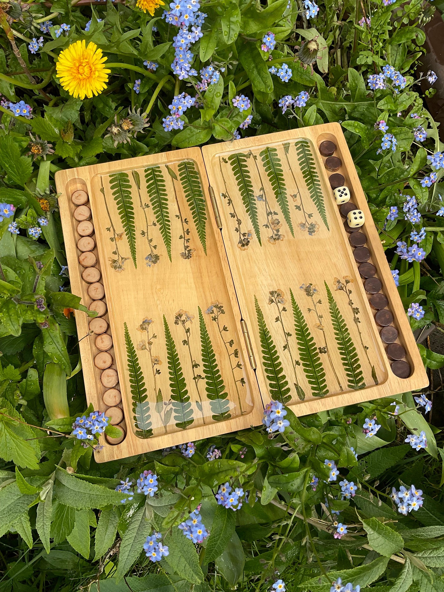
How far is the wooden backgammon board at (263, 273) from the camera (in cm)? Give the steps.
Endpoints: (76, 324), (385, 254)
Actual span ≈ 25.2 cm
Apparent span = √((385 − 76)² + (324 − 254)²) = 317 px
Focal length ≈ 490 px
Distance = focal length × actual span / apparent span = 490 × 25.2 / 317 = 39.0 cm
